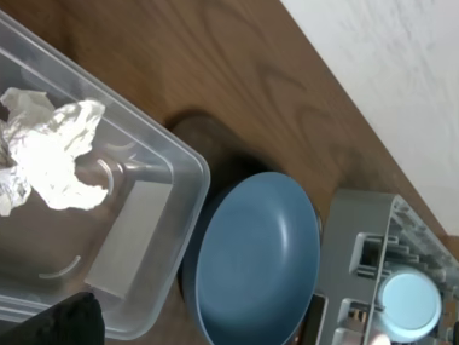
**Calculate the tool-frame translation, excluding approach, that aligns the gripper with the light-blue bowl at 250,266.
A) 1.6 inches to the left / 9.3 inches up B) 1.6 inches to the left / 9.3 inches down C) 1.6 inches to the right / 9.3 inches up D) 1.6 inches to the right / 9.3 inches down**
B

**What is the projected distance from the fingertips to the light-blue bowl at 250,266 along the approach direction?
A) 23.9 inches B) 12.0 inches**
B

